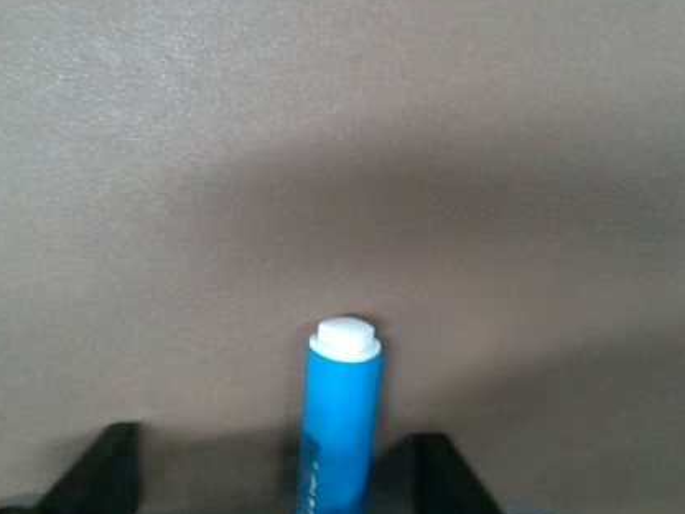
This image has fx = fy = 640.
Operator: How far away does the blue marker at (336, 468) sit from the point where this was shot? Measure in cm. A rough figure will do.
Robot: about 14 cm
Operator: Give the depth of the spot at (471, 96) relative to the camera. Measure in cm. A rough figure will do.
Robot: about 13 cm
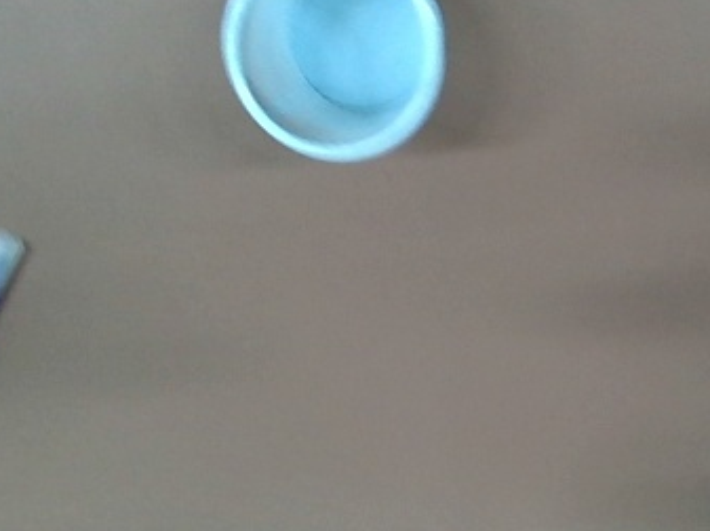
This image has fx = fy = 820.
Operator: How far away does the pale blue cup at (333, 47) sit from the point where this was shot? Measure in cm. A rough figure will do.
Robot: about 44 cm
Operator: Give the depth of the spot at (306, 148) relative to the camera. Measure in cm. A rough figure will do.
Robot: about 36 cm
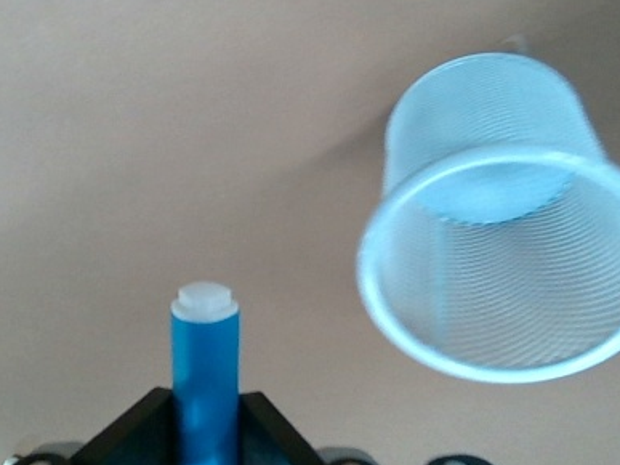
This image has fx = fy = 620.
Operator: How far away does the spot at (471, 287) sit from the point where this was shot? Measure in cm. A rough figure will do.
Robot: about 26 cm
Operator: Give the depth of the blue marker at (205, 430) relative to the camera. Measure in cm. A rough figure will do.
Robot: about 14 cm
